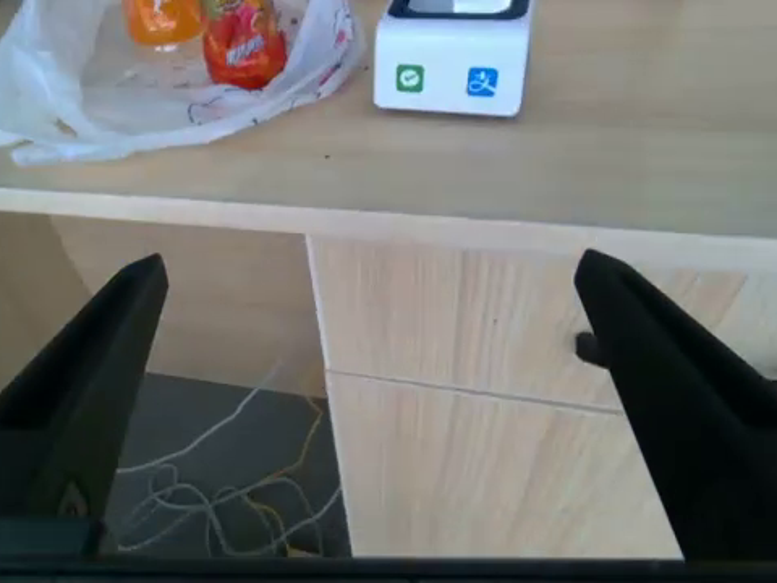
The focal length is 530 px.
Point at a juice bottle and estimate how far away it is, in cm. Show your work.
Position in the image: (243, 39)
Edge pixels: (203, 44), (284, 44)
Size in pixels = 284 − 203 = 81 px
Actual size ≈ 5.8 cm
Distance = focal length × actual size ÷ size in pixels = 530 × 5.8 ÷ 81 = 38.0 cm
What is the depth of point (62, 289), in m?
1.12
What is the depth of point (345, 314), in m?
0.34
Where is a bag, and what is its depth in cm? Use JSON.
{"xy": [88, 97], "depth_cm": 35.3}
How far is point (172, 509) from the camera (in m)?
1.09
